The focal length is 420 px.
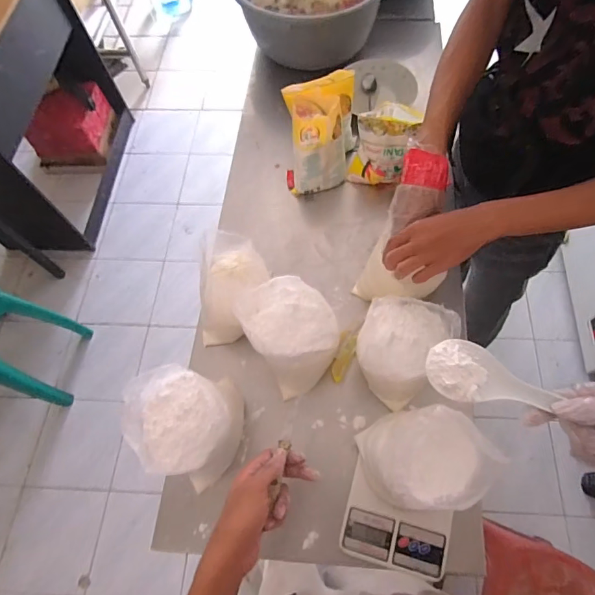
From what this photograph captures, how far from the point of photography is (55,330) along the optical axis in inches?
63.49

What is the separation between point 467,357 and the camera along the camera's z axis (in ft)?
1.362

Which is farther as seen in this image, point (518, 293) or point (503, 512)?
point (503, 512)

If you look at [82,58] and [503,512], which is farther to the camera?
[82,58]

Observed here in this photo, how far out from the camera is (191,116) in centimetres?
219.0

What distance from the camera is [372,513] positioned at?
604mm

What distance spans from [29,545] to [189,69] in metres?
2.431

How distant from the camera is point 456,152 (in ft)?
2.733

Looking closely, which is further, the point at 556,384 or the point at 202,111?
the point at 202,111

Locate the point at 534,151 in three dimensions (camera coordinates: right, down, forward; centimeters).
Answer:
(36.3, -22.2, 61.3)

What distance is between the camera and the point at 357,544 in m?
0.596

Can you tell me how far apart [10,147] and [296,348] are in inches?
55.88

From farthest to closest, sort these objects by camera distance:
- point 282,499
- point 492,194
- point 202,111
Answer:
point 202,111, point 492,194, point 282,499

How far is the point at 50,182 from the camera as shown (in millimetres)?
2045

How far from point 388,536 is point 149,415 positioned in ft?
1.252

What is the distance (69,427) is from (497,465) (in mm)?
1538

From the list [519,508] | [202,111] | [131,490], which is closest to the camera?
[519,508]

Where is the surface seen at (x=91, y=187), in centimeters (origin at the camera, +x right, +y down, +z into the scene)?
(-97.7, -52.5, 206.8)

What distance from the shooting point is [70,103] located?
191.6cm

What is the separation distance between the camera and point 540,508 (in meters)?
1.298

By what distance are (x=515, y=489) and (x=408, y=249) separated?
1180 mm

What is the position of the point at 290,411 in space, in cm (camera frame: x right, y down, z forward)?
(-1.0, 19.7, 71.8)

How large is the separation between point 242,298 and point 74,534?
126.6cm
